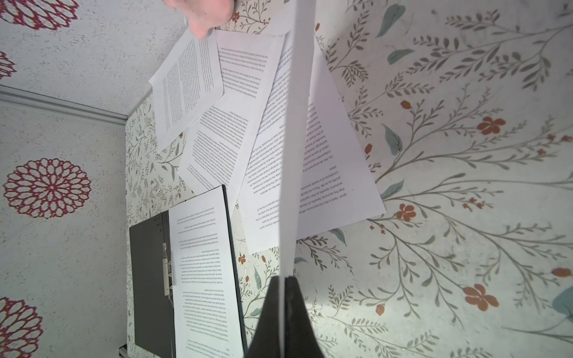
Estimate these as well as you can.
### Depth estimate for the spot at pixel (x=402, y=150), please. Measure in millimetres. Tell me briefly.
193 mm.

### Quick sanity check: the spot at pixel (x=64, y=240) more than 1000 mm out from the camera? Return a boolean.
False

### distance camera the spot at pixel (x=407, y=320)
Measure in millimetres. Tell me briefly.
Its depth is about 184 mm.

